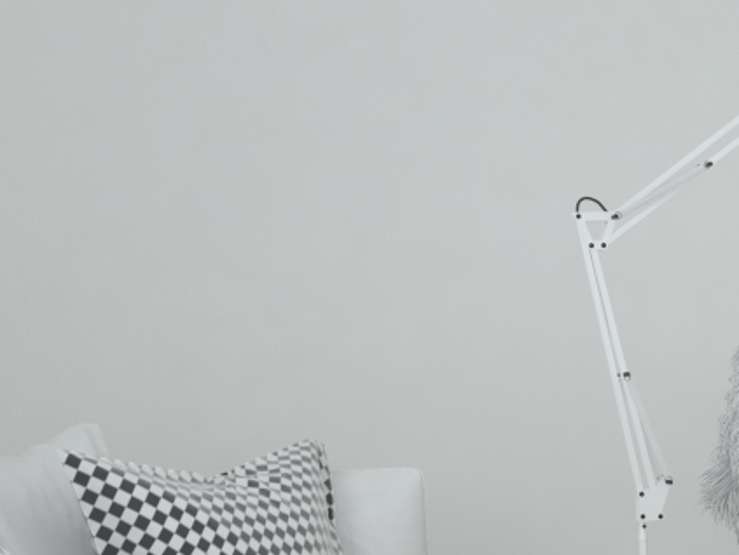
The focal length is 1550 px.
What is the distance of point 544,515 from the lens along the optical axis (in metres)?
2.85

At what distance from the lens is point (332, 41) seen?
9.32ft

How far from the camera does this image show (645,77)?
2.95m

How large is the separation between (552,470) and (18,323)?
0.99m

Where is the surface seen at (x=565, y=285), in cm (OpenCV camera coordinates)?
(37, 1, 289)

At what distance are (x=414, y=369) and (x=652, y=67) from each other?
0.74 meters

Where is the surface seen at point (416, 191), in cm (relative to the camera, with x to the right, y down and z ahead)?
(9, -16, 285)

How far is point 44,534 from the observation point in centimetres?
179

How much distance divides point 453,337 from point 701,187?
573 mm

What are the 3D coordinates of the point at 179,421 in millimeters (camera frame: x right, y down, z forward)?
(-331, 253, 2740)

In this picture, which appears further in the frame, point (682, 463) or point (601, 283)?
point (682, 463)

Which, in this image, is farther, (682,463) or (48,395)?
(682,463)

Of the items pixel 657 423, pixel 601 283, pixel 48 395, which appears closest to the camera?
pixel 601 283

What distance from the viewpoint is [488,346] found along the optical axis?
285 cm

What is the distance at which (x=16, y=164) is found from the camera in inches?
107

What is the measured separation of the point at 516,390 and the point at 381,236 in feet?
1.24

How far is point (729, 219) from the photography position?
2958 millimetres

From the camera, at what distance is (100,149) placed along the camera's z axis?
275 centimetres

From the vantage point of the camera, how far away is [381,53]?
2.86 meters

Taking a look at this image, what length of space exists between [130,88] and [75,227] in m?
0.26

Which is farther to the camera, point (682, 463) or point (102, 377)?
point (682, 463)

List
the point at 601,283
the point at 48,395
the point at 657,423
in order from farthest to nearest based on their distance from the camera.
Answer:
the point at 657,423, the point at 48,395, the point at 601,283

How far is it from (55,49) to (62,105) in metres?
0.10
